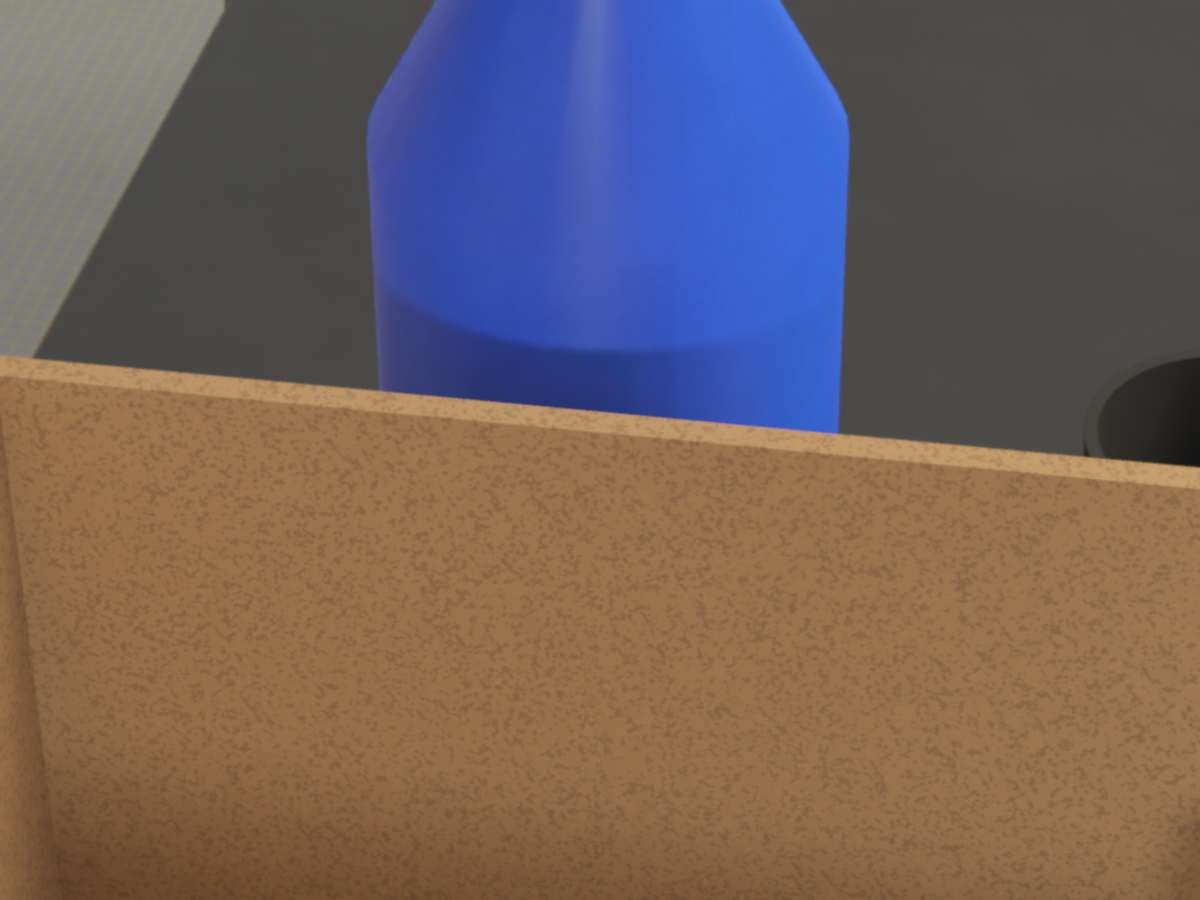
how far is the point at [57, 493] from the point at [670, 647] in real life
A: 11.1 cm B: 5.6 cm
A
Looking at this photo, what's the depth of the point at [249, 770]?
A: 71.0 cm B: 143.5 cm C: 17.4 cm D: 35.2 cm
A
How far off is the point at [75, 205] from whoever took this picture?
A: 280.0 cm B: 180.5 cm C: 434.4 cm
A
Which one is less deep in the scene, the point at [852, 113] or the point at [727, 751]?
A: the point at [727, 751] B: the point at [852, 113]
A
Let me know the depth of the point at [57, 493].
A: 31.0 cm B: 67.7 cm
B
Camera distance of the point at [591, 95]?
A: 103.8 cm B: 66.1 cm
B
The point at [670, 647] — depth?
A: 67.6 cm B: 111.5 cm
A
